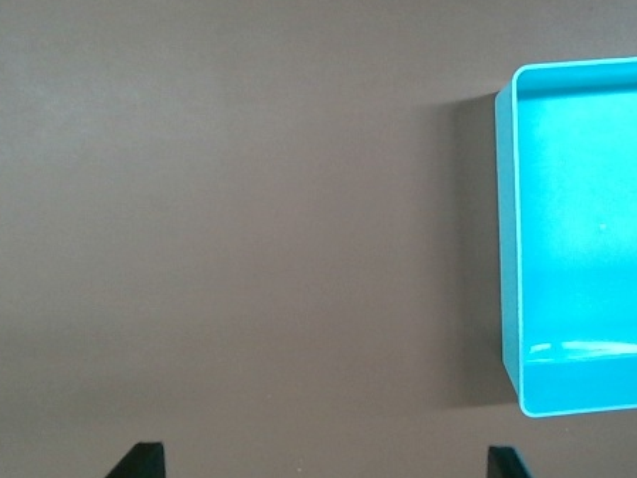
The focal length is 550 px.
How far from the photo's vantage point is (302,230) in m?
0.594

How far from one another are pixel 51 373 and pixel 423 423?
0.425m

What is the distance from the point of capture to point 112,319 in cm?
62.4

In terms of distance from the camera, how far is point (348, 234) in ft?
1.938

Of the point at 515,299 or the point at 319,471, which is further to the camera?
the point at 319,471

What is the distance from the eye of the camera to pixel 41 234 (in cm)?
61.6

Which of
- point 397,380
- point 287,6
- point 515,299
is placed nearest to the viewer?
point 515,299

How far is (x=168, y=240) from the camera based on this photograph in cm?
60.6

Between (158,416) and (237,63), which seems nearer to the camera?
(237,63)

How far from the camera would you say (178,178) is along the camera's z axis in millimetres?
596

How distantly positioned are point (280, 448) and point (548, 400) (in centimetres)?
30.5

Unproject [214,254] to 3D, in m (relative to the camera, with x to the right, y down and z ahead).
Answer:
(-0.110, 0.017, 0.605)

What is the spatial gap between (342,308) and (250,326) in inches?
4.10

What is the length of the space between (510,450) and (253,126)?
0.490 m

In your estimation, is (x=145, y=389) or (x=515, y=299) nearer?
(x=515, y=299)

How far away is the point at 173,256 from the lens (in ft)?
1.996

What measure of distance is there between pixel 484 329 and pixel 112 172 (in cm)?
43.5

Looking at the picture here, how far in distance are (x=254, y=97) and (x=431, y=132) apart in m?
0.187

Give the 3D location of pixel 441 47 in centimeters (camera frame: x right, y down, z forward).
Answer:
(12.6, -19.5, 55.6)

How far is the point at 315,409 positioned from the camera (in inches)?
24.50

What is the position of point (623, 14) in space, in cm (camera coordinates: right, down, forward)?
(31.0, -22.9, 53.7)

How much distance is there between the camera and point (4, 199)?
613mm

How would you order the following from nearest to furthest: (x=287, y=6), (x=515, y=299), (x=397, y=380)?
(x=515, y=299) < (x=287, y=6) < (x=397, y=380)
